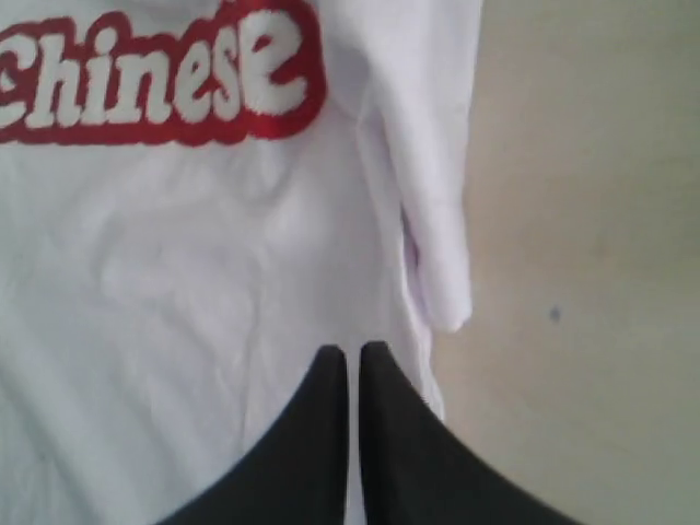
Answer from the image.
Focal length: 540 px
depth of the point at (x=162, y=195)
I need it in mm.
Answer: 307
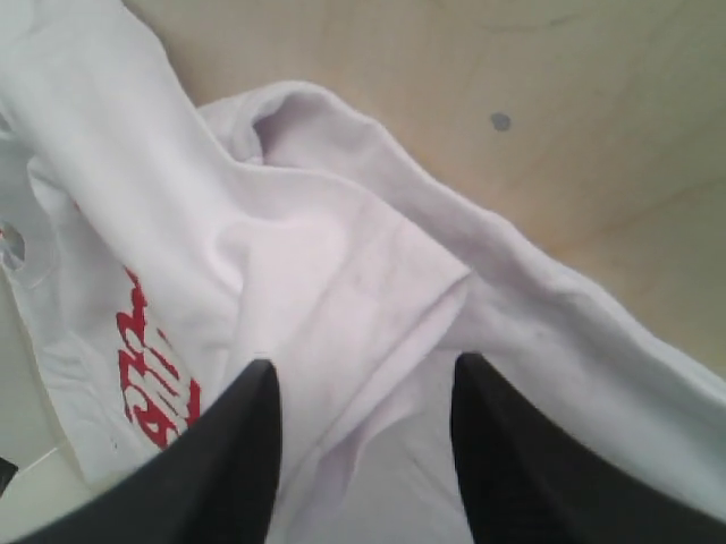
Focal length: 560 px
depth of the point at (x=548, y=59)
I need it in mm.
Answer: 116
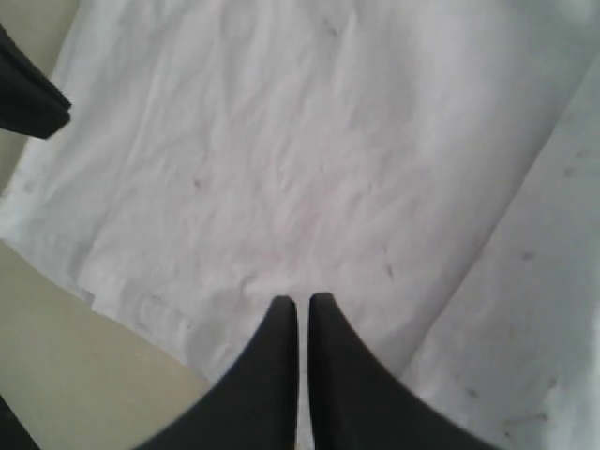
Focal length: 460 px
depth of the point at (x=124, y=178)
I need it in mm.
Answer: 293
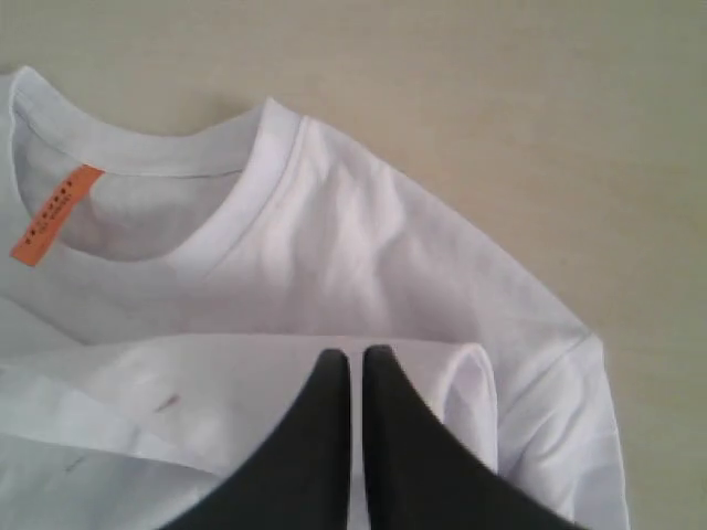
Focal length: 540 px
depth of the point at (x=464, y=281)
I need it in mm.
Answer: 205
